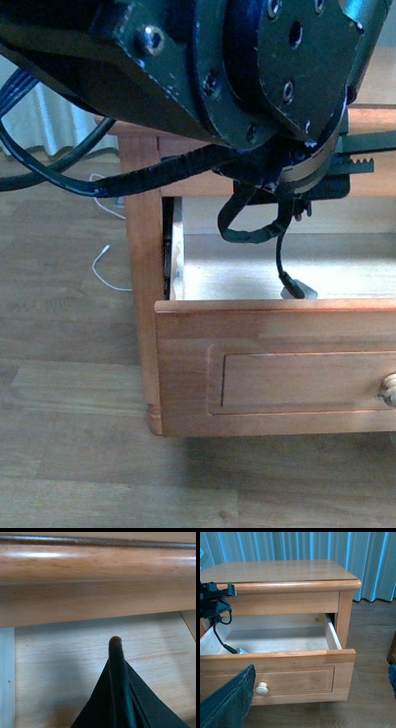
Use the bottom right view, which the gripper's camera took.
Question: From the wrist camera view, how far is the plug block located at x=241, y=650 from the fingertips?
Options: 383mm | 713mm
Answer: 383mm

